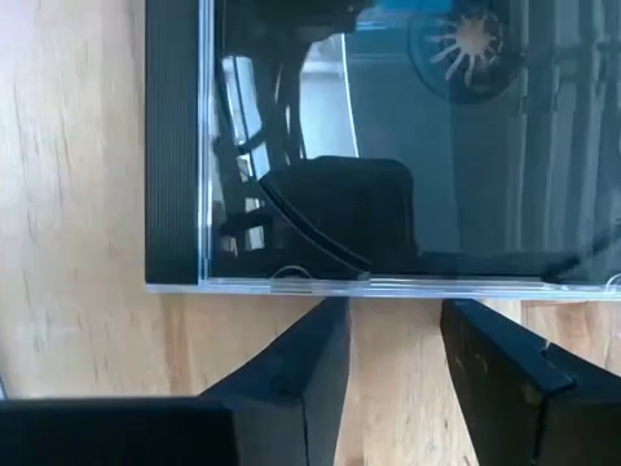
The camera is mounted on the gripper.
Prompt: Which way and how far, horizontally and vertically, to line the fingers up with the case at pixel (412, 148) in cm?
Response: right by 0.1 cm, up by 4.1 cm

